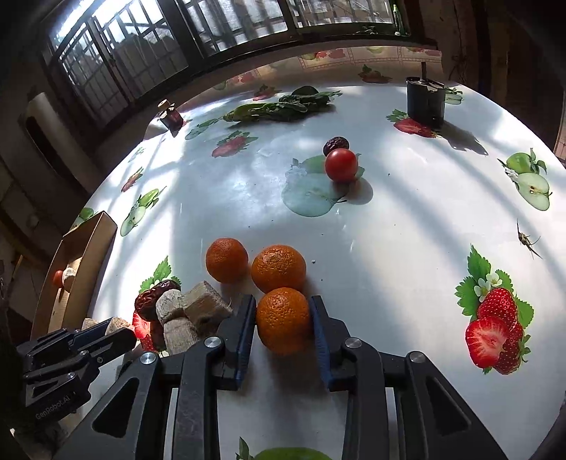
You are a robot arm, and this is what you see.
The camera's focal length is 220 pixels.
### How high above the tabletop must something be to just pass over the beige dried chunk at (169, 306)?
2.5 cm

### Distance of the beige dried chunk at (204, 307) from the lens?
12.0 cm

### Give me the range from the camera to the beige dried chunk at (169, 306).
12.8 cm

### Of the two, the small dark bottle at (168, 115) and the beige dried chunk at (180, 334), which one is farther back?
The small dark bottle

